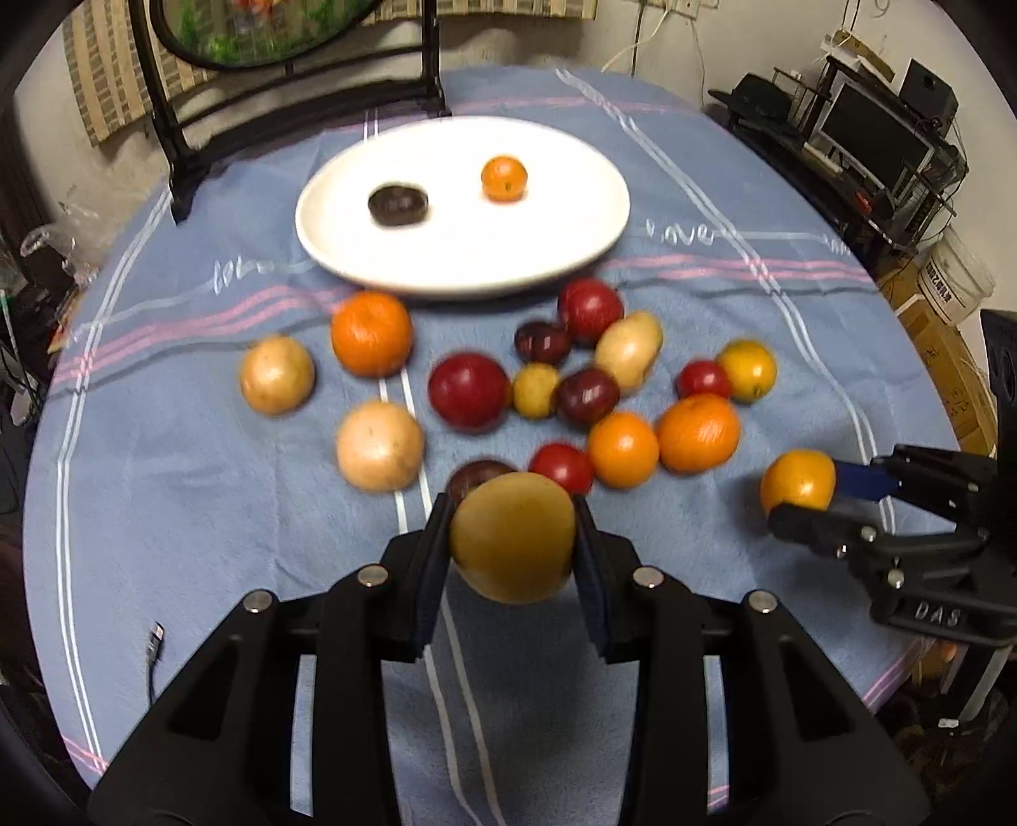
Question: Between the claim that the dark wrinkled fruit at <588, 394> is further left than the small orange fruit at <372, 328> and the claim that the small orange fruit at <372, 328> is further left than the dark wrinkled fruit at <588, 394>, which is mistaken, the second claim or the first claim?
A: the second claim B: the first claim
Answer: B

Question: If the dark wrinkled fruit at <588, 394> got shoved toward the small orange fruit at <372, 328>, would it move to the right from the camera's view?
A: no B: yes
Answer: A

